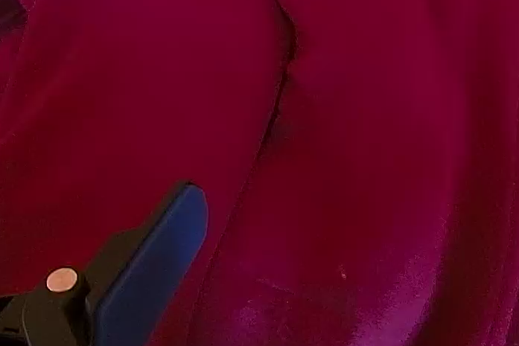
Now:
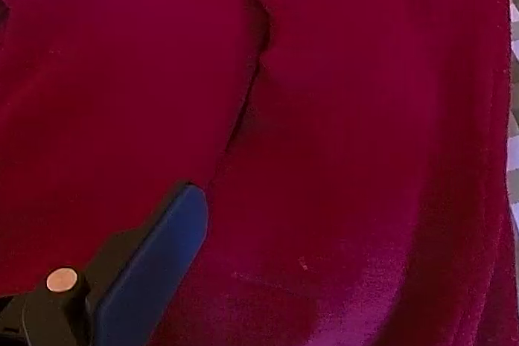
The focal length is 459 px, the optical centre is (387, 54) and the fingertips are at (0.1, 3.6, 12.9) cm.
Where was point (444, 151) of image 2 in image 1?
[470, 163]
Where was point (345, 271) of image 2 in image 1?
[377, 280]
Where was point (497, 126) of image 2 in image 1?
out of view
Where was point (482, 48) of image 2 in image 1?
[503, 63]
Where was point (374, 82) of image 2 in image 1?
[401, 96]
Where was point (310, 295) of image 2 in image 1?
[341, 302]
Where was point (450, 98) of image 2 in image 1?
[475, 112]
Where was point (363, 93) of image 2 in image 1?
[391, 106]
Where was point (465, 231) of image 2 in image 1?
[492, 241]
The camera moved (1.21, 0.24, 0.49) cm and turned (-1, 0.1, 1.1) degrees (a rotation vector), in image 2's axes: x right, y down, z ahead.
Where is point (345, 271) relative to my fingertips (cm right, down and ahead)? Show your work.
Same point in image 1: (377, 280)
Lens distortion: too large to triangulate
Estimated depth: about 14.1 cm
Right of the camera: about -1.4 cm
Down from the camera: about 7.3 cm
Offset = (right, down, depth) - fingertips = (-1.4, 7.3, 14.1) - (0.1, 3.6, 12.9) = (-1.5, 3.7, 1.2) cm
Between the fingers? no
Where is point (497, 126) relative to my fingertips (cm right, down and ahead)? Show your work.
Same point in image 1: out of view, so can't triangulate
Estimated depth: about 18.1 cm
Right of the camera = (x - centre x) * depth / focal length = (497 - 387) * 18.1 / 459 = 4.3 cm
Down from the camera = (y - centre y) * depth / focal length = (126 - 54) * 18.1 / 459 = 2.8 cm
Offset = (right, down, depth) - fingertips = (4.3, 2.8, 18.1) - (0.1, 3.6, 12.9) = (4.2, -0.8, 5.2) cm
Between the fingers? no
